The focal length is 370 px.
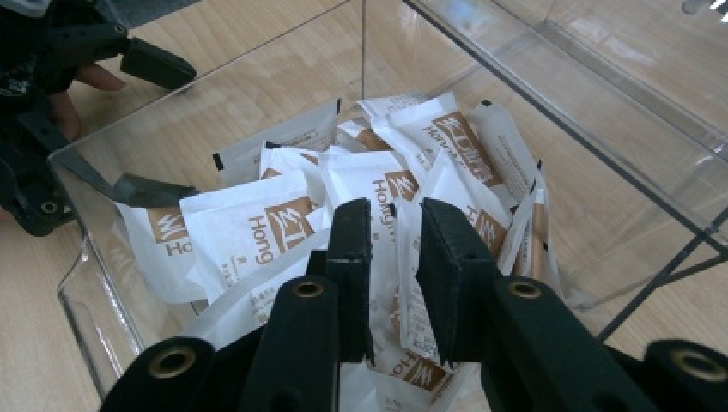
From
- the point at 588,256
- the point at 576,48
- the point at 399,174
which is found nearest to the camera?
the point at 399,174

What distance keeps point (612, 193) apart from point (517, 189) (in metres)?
0.102

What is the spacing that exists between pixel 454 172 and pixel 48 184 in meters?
0.173

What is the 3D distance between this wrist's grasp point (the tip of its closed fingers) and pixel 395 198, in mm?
43

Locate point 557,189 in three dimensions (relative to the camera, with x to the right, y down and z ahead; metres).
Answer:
(0.118, -0.010, 0.227)

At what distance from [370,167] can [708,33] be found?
11.92 inches

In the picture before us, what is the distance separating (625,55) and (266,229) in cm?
29.2

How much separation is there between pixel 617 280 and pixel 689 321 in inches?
1.49

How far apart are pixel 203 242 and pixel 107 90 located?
17.0cm

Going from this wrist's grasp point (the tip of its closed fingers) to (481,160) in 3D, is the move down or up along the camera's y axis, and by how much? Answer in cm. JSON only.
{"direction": "up", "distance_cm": 2.8}

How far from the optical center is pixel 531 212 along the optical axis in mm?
143

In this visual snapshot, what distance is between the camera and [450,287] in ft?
0.249

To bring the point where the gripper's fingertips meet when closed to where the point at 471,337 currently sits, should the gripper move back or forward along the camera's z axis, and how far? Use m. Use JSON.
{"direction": "back", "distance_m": 0.035}

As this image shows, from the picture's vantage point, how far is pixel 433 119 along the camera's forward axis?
7.23 inches

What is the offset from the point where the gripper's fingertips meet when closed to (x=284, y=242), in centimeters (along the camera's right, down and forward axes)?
(-3.9, 0.8, 3.1)

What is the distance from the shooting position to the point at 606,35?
282 millimetres

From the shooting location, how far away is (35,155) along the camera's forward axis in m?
0.160

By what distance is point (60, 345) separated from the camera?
0.186m

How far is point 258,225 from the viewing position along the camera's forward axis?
0.476 feet

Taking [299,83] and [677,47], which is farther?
[677,47]

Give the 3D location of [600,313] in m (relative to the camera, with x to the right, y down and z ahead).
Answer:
(0.124, 0.056, 0.194)

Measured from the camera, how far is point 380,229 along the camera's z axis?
148mm

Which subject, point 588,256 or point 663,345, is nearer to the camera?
point 663,345

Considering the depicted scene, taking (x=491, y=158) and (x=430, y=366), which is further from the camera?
(x=491, y=158)

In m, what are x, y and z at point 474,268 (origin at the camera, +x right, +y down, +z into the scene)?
(0.022, 0.012, 0.074)

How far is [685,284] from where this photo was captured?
202 millimetres

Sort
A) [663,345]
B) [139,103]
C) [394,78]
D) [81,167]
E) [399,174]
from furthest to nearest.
[139,103], [394,78], [399,174], [81,167], [663,345]
